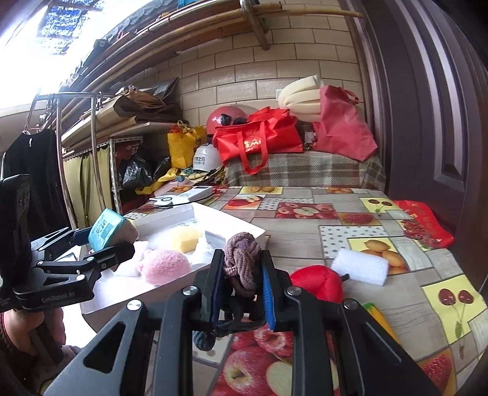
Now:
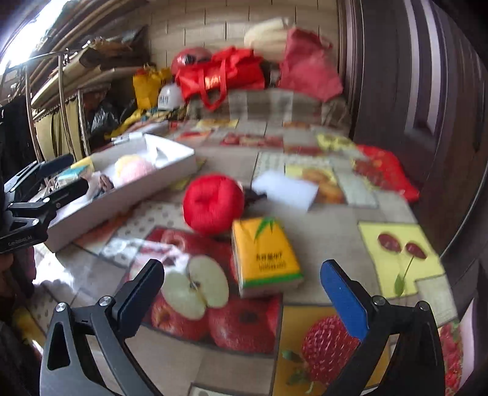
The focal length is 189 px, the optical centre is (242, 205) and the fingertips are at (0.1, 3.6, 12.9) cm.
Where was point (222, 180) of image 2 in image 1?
[326, 273]
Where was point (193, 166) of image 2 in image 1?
[262, 244]
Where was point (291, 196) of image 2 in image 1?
[368, 274]
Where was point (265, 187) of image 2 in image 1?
[344, 267]
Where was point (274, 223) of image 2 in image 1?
[371, 306]
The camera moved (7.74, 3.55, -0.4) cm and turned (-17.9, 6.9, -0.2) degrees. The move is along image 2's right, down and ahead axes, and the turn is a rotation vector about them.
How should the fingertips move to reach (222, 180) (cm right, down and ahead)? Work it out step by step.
Match in image 1: (326, 273)
Lens distortion: too large to triangulate
Depth ≈ 18.2 cm
Right of the camera = (x - centre x) * depth / focal length = (222 - 242) * 18.2 / 189 = -1.9 cm
Down from the camera = (y - centre y) * depth / focal length = (180 - 205) * 18.2 / 189 = -2.4 cm
Offset = (right, down, depth) - fingertips = (-1.9, -2.4, 18.2) - (0.1, 3.6, 12.9) = (-2.0, -6.0, 5.3) cm
Between the fingers? no
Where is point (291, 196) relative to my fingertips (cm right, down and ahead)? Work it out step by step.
Match in image 1: (368, 274)
Lens distortion: too large to triangulate
Depth ≈ 23.4 cm
Right of the camera ≈ 6.3 cm
Down from the camera ≈ -1.2 cm
Offset = (right, down, depth) - fingertips = (6.3, -1.2, 23.4) - (0.1, 3.6, 12.9) = (6.2, -4.8, 10.5) cm
Between the fingers? no
